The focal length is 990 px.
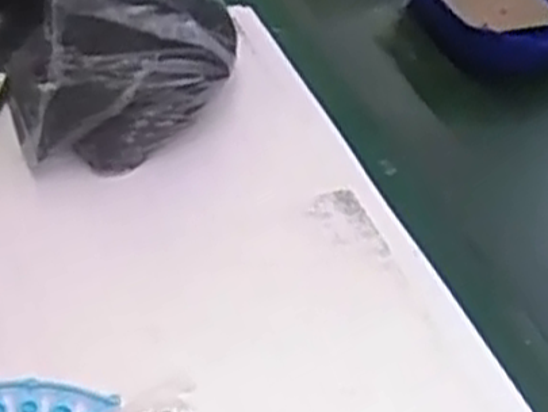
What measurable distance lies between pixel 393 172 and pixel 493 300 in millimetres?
122

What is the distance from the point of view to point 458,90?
77.6 centimetres

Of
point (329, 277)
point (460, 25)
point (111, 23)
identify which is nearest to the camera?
point (329, 277)

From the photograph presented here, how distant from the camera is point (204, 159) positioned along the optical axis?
683 mm

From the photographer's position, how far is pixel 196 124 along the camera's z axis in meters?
0.694

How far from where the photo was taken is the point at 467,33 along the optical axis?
76.0 centimetres

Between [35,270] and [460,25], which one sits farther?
[460,25]

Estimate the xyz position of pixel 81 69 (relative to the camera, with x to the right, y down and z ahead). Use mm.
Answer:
(-134, -95, 682)

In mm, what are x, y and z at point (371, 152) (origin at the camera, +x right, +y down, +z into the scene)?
(66, -37, 708)

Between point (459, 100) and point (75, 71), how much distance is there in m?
0.289

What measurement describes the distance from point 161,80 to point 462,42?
0.771ft

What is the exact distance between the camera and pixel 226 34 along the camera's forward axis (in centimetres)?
74.5

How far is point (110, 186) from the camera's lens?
68.2 centimetres

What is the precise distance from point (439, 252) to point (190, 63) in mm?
209

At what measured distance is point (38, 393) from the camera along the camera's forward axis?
1.800 ft

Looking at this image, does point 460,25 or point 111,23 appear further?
point 460,25

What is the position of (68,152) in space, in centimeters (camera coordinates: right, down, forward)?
(-14.2, -3.7, 67.6)

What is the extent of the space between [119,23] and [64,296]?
0.192 m

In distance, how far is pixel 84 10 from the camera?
0.680 m

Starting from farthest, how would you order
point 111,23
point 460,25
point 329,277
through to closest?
point 460,25
point 111,23
point 329,277

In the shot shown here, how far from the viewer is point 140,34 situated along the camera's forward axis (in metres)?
0.685

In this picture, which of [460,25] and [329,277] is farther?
[460,25]

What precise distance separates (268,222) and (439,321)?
121 millimetres
